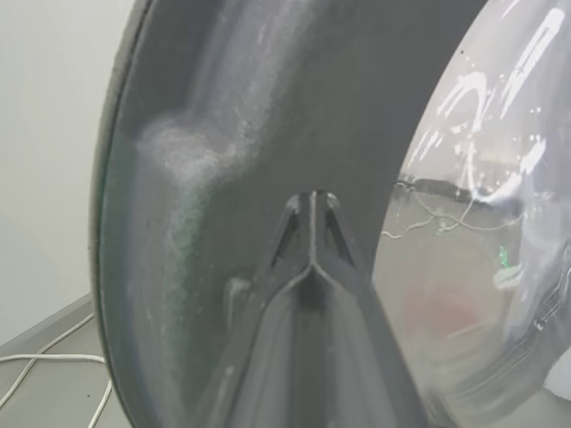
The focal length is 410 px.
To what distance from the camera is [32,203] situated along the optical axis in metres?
0.751

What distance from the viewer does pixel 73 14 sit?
63.4cm

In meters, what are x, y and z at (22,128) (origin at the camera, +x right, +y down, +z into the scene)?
(-0.424, -0.139, 0.676)

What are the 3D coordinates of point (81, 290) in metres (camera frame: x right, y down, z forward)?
(-0.428, 0.159, 0.903)

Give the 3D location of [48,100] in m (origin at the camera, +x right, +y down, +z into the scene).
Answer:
(-0.381, -0.183, 0.668)

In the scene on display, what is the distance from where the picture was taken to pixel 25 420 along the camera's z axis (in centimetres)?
76.2

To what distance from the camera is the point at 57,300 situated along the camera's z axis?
87.6cm

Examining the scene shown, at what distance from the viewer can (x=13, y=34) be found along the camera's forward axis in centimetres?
60.5

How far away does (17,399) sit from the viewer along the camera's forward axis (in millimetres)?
800

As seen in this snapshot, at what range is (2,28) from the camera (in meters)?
0.591

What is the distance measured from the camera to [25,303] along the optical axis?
83.2 cm

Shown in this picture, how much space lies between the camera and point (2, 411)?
2.558 ft
